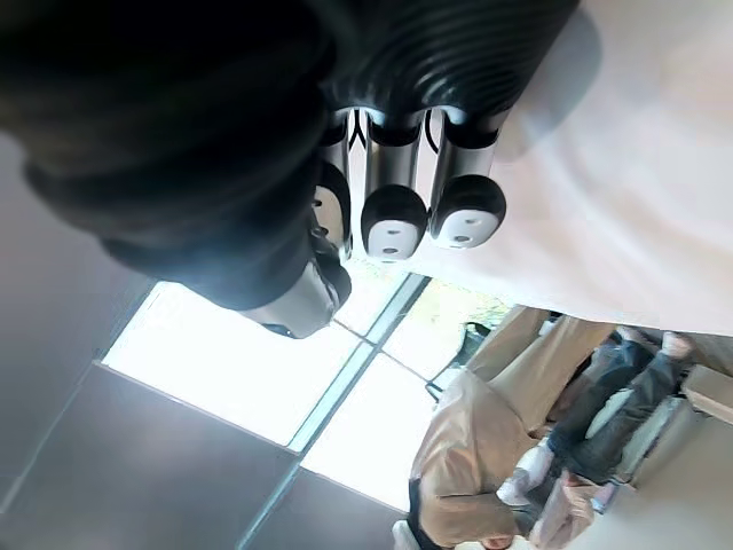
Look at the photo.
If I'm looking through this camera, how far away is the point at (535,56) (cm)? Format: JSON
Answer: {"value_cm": 6.6}
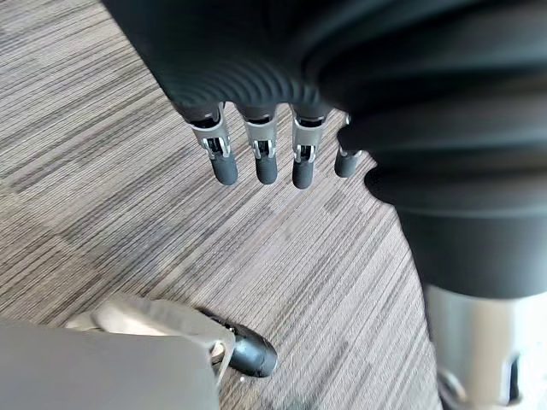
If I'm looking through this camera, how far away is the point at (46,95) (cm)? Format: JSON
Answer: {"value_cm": 49.2}
